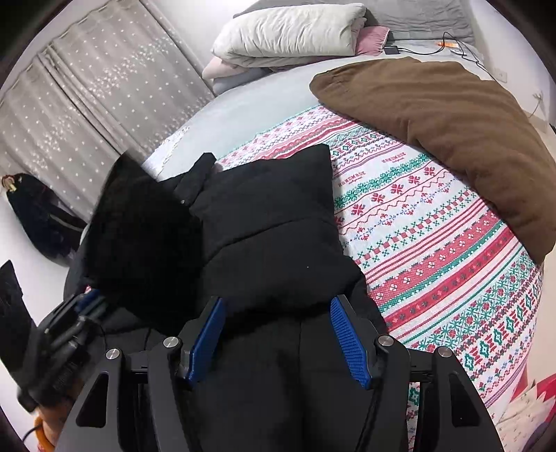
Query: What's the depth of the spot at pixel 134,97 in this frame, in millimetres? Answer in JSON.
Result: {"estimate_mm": 1392}
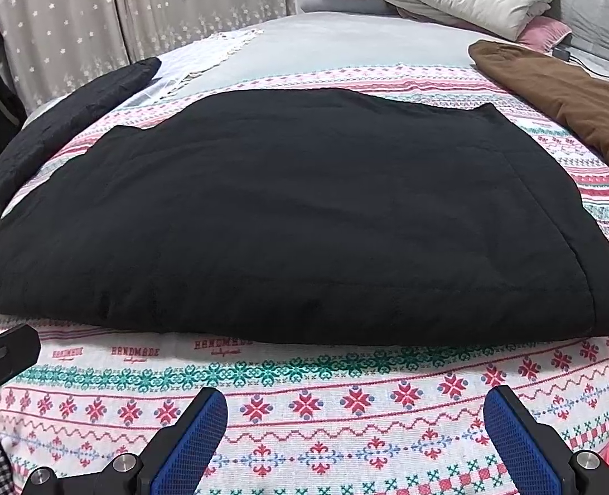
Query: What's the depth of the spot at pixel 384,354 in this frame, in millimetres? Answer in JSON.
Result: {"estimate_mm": 223}
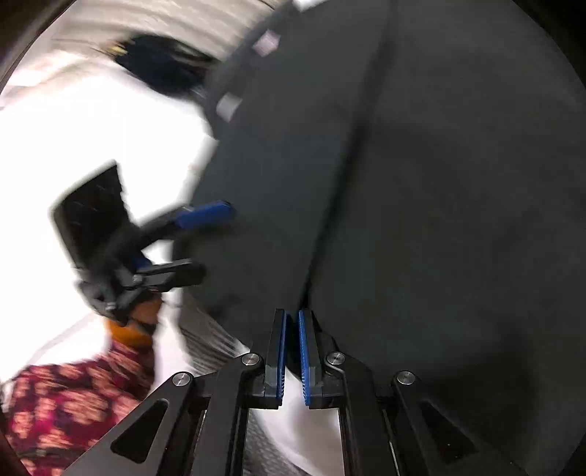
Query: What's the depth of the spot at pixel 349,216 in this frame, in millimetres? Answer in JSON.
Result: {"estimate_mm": 130}
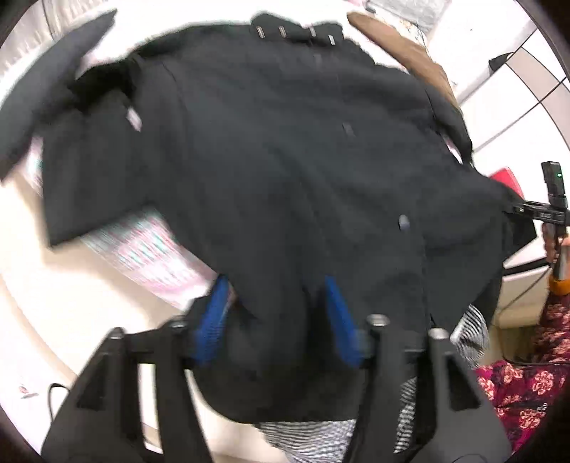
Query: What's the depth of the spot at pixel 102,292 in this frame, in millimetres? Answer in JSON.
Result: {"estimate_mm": 202}
